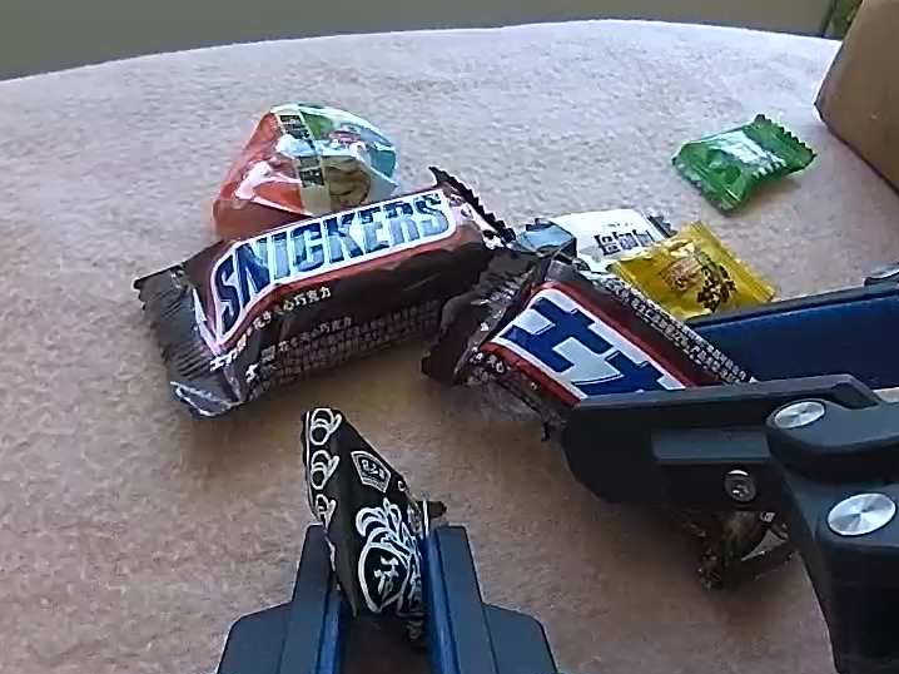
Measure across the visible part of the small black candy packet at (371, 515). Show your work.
Real size: about 3.7 cm
Edges: (331, 409), (420, 643)
Apparent size = sqrt((420 - 331)^2 + (643 - 409)^2) = 250 px
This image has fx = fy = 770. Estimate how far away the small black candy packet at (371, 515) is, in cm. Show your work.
Depth = focal length * real size / apparent size = 770 * 3.7 / 250 = 11.4 cm
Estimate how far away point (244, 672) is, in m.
0.086
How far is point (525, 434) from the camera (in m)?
0.147
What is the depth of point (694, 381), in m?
0.131
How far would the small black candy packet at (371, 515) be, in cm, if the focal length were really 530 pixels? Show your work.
Depth = focal length * real size / apparent size = 530 * 3.7 / 250 = 7.8 cm
